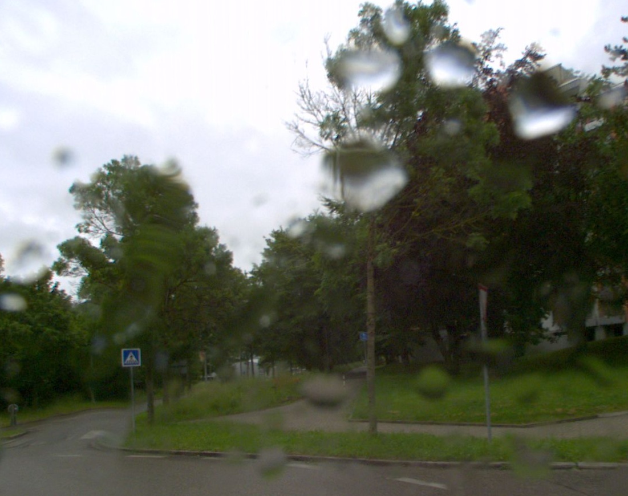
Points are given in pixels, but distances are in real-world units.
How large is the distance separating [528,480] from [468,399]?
8.33 m

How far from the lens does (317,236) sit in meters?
12.8

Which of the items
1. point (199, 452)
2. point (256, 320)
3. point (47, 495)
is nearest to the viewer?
point (47, 495)

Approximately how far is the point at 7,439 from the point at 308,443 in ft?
61.8

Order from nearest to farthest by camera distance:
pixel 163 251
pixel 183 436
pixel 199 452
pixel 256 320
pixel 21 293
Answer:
pixel 199 452
pixel 183 436
pixel 163 251
pixel 21 293
pixel 256 320

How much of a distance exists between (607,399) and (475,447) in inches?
243

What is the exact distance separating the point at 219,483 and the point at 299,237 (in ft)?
19.9

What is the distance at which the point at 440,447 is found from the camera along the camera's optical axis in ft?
31.7

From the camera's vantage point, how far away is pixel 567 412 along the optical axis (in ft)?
41.8

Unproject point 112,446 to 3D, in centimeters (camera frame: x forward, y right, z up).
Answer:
(1679, -626, -605)

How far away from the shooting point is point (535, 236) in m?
21.0

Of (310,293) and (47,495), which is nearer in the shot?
(47,495)

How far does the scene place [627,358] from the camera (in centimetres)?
2626

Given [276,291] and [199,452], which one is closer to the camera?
[199,452]

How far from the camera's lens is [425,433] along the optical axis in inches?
451

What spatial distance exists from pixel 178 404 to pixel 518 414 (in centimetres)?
1887

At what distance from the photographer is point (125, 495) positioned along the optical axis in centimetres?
780

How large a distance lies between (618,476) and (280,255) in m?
47.5

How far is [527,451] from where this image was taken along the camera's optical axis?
8793 millimetres

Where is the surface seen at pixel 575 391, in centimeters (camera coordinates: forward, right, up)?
(1459, 733, -390)

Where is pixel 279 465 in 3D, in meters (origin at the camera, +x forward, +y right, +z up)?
(10.22, -0.68, -4.14)

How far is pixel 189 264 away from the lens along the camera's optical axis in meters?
19.6

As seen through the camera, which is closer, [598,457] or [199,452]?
[598,457]
